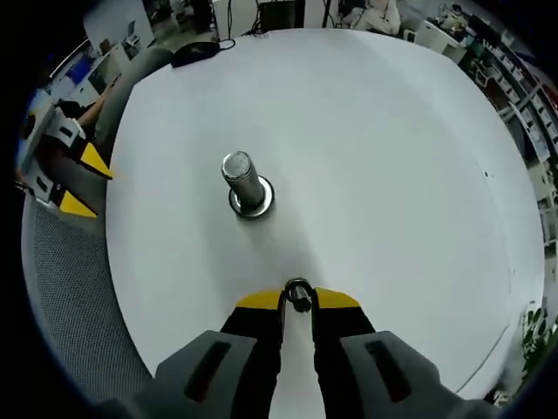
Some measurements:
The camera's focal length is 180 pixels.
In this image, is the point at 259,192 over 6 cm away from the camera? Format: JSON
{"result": true}
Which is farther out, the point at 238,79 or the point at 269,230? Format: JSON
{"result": "point at 238,79"}
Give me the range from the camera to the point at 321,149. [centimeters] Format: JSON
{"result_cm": 17.8}
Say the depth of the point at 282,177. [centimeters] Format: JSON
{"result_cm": 16.8}
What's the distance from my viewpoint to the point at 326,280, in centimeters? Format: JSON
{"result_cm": 14.4}
